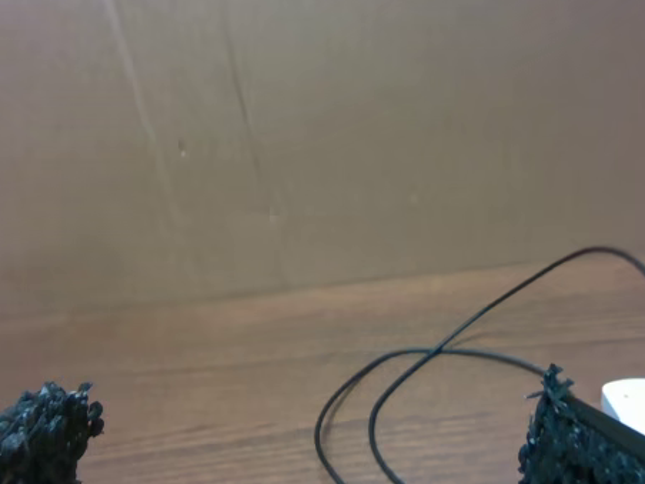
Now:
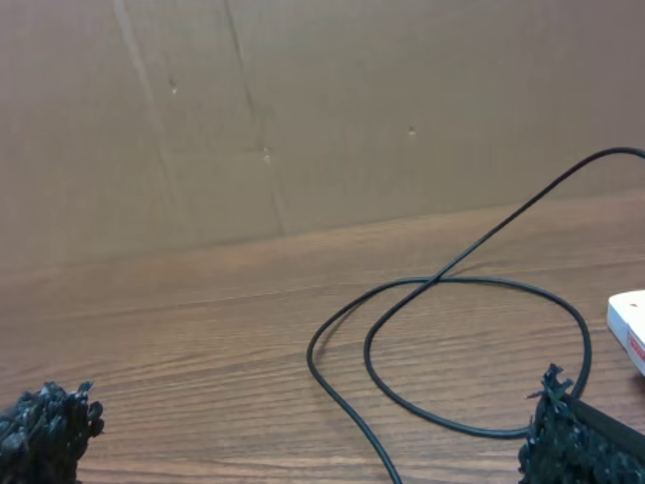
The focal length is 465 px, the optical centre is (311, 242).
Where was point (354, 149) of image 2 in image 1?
[357, 212]
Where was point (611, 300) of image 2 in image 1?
[605, 388]
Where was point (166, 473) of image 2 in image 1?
out of view
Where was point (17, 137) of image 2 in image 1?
[31, 195]
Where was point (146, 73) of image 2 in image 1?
[157, 138]
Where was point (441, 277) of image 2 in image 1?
[442, 349]
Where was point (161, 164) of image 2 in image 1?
[170, 223]
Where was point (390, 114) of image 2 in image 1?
[392, 181]
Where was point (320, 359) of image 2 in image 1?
[327, 436]
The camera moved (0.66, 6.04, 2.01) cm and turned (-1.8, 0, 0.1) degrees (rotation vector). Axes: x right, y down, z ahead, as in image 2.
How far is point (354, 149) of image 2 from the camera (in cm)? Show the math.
Match in image 1: (357, 212)
Lens distortion: small
Corrected for the turn = (357, 212) rotated by (1.8, 0, -0.1) degrees = (357, 197)
Parallax in y = 197 - 149 = 48 px
Pixels from centre = 197 - 242 = -45 px
Depth = (focal length * move down - pixels from centre * move ahead) / parallax = (465 * 6.04 - (-45) * 2.01) / 48 = (2808.6 - (-90.45)) / 48 = 2899.05 / 48 = 60.4 cm
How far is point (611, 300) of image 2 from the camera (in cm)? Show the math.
Match in image 1: (605, 388)
Lens distortion: small
Corrected for the turn = (605, 388) rotated by (1.8, 0, -0.1) degrees = (603, 372)
Parallax in y = 372 - 300 = 72 px
Pixels from centre = 372 - 242 = 130 px
Depth = (focal length * move down - pixels from centre * move ahead) / parallax = (465 * 6.04 - 130 * 2.01) / 72 = (2808.6 - 261.3) / 72 = 2547.3 / 72 = 35.4 cm
